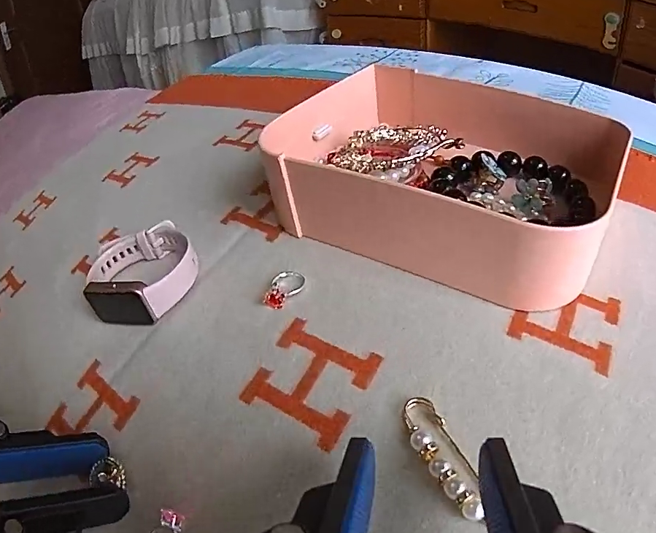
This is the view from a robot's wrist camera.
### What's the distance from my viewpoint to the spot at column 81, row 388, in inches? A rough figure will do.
I'd estimate 7 inches.

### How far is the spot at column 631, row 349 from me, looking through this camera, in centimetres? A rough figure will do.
It's about 15 centimetres away.

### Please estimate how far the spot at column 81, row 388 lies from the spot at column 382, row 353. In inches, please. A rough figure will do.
Best guess: 6 inches.

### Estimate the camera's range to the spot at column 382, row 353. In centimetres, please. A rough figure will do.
It's 17 centimetres away.

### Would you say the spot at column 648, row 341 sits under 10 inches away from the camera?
Yes.

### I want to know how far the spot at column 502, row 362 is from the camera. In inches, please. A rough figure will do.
The depth is 6 inches.

